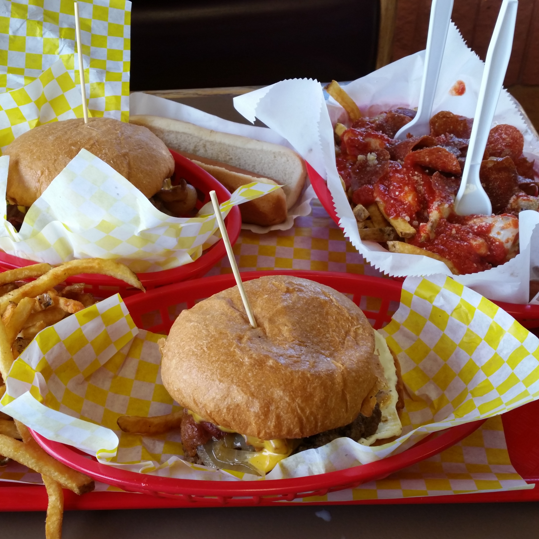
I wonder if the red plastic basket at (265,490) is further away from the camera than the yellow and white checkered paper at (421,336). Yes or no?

no

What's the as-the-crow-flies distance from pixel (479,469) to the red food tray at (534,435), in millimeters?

roughly 48 millimeters

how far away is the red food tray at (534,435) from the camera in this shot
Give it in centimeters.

roughly 44.4 centimeters

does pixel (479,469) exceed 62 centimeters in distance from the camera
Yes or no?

no

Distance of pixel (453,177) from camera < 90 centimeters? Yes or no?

yes

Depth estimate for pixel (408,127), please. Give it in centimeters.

roughly 61.2 centimeters

